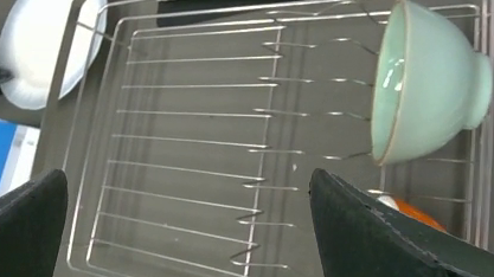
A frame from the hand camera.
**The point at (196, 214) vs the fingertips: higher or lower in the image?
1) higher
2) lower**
2

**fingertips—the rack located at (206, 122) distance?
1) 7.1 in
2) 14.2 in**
2

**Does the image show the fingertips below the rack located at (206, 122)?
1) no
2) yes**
2

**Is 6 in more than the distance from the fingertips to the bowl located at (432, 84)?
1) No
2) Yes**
1

